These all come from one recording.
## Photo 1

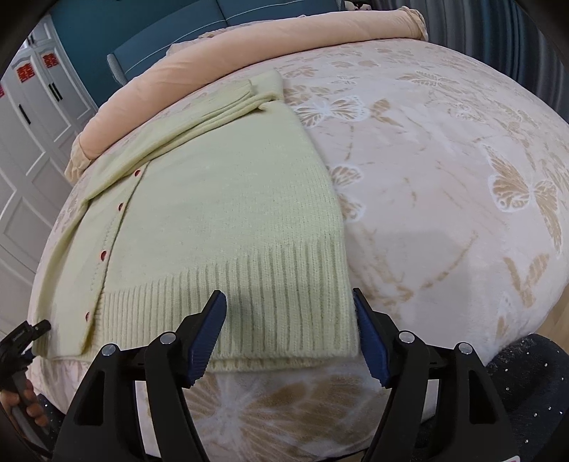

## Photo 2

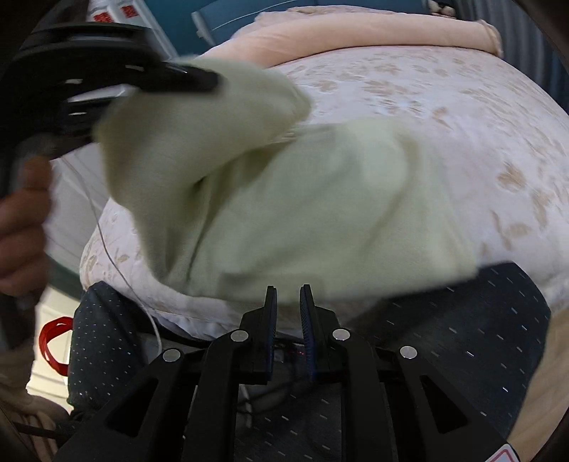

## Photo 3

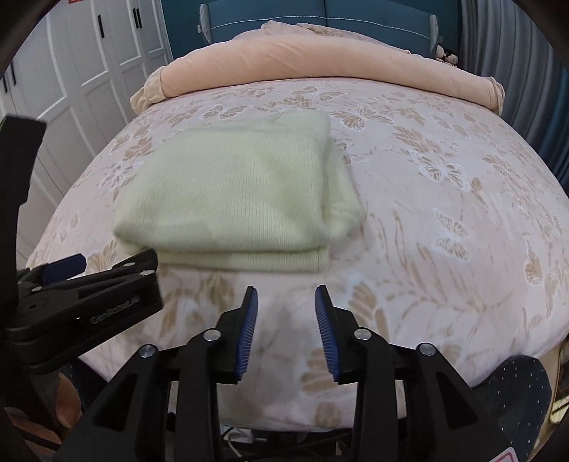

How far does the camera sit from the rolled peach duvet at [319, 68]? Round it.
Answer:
53 cm.
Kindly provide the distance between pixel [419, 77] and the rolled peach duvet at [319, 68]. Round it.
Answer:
32 cm.
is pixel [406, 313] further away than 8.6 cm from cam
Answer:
Yes.
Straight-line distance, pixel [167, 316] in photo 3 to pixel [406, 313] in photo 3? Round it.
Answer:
16 cm.
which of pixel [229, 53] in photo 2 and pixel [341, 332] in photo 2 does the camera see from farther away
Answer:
Pixel [229, 53] in photo 2.
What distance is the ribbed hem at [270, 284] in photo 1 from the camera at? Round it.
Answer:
12 cm.
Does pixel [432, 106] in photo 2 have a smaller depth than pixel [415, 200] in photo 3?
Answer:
No.
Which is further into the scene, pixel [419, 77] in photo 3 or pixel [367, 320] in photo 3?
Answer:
Pixel [419, 77] in photo 3.
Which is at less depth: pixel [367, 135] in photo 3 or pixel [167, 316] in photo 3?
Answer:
Pixel [167, 316] in photo 3.
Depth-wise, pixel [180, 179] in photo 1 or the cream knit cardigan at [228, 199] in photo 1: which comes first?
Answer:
The cream knit cardigan at [228, 199] in photo 1.
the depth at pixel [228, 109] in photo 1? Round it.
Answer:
29 cm.
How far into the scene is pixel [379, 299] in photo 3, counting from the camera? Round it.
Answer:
13 cm.
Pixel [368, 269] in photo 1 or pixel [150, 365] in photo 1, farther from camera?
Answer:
Pixel [368, 269] in photo 1.
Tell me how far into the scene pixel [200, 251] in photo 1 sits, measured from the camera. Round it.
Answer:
15 cm.
